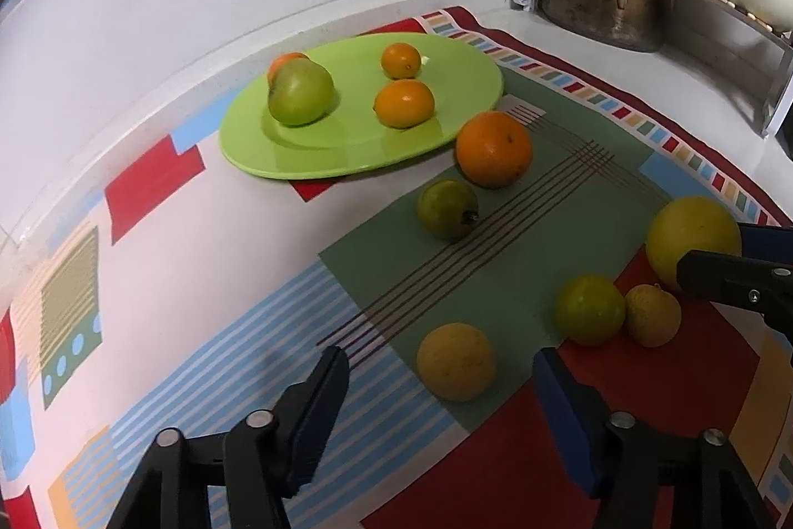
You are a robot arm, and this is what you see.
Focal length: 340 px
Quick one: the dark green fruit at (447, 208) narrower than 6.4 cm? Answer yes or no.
yes
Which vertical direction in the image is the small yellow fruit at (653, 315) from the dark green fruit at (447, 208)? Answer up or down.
down
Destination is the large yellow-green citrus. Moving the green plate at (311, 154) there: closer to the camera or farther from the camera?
closer
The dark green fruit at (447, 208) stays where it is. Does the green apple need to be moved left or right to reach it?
right
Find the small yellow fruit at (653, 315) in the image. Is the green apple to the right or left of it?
left
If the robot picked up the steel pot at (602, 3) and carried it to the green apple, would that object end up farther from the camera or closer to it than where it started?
closer
